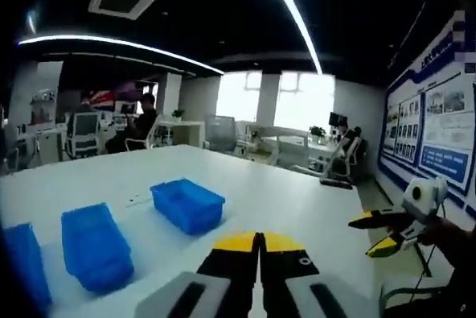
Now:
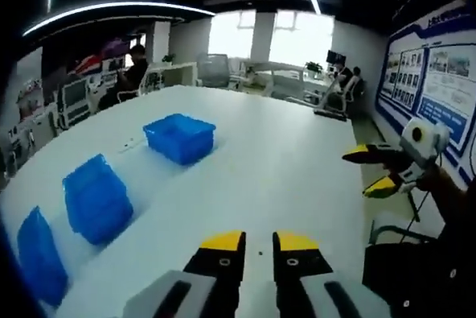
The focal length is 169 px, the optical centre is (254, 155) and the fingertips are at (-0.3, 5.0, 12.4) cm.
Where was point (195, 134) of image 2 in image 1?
[205, 206]
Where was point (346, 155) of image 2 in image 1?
[352, 222]
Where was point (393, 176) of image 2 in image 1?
[395, 236]
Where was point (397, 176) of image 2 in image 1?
[399, 235]
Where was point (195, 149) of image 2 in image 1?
[204, 221]
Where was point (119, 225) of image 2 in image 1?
[119, 280]
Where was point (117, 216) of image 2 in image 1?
[117, 273]
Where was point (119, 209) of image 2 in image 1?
[120, 266]
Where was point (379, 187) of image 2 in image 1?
[381, 246]
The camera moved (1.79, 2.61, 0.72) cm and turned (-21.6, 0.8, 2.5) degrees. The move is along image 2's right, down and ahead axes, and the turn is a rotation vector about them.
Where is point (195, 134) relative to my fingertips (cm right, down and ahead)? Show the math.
Match in image 1: (205, 206)
Lens distortion: small
With the camera's turn undone = (205, 206) rotated by (21.6, -0.8, -2.5) degrees = (205, 143)
Disparity in x = 205 - 195 = 10 px
Pixels from centre = 205 - 254 = -49 px
Depth = (focal length * move right - pixels from centre * move ahead) / disparity = (169 * 1.79 - (-49) * 0.72) / 10 = (302.51 - (-35.28)) / 10 = 337.79 / 10 = 33.8 cm
Right of the camera ≈ -12.2 cm
Down from the camera ≈ -4.3 cm
From the fingertips = (right, down, depth) - fingertips = (-12.2, -4.3, 33.8) - (-0.3, 5.0, 12.4) = (-11.9, -9.3, 21.4) cm
Would closing now pinch that exact spot? no
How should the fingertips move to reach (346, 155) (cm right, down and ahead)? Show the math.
Match in image 1: (352, 222)
Lens distortion: too large to triangulate
Depth ≈ 24.4 cm
Right of the camera ≈ 15.0 cm
Down from the camera ≈ 0.1 cm
From the fingertips = (right, down, depth) - fingertips = (15.0, 0.1, 24.4) - (-0.3, 5.0, 12.4) = (15.3, -4.9, 12.0) cm
Would closing now pinch that exact spot? no
